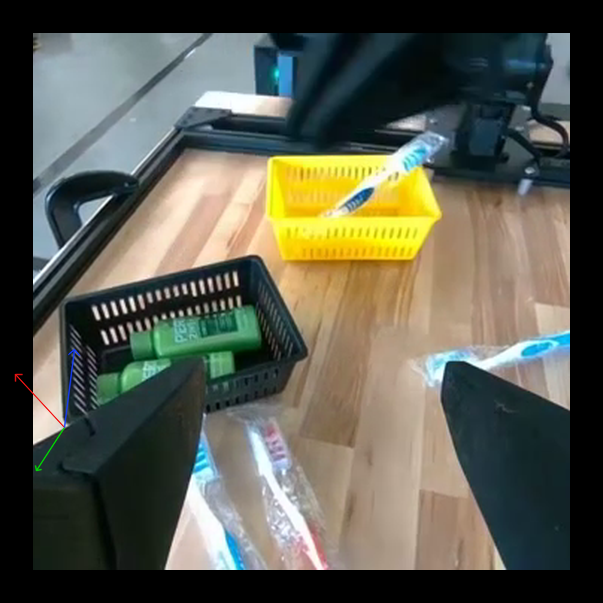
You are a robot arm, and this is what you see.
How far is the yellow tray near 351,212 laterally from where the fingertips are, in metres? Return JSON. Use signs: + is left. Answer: {"left_m": -0.055}
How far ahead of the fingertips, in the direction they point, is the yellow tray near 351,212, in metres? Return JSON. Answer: {"estimate_m": 0.373}
